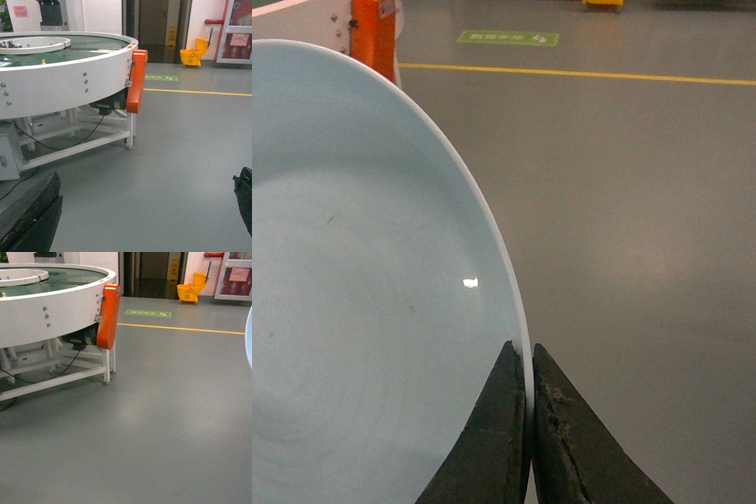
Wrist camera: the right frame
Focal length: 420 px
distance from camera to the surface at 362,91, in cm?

Roughly 10.8 centimeters

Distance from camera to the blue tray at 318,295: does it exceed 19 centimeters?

No

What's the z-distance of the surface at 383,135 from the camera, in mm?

Roughly 115 millimeters

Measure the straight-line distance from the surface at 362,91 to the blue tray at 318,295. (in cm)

Roughly 6.2 centimeters

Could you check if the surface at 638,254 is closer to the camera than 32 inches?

No

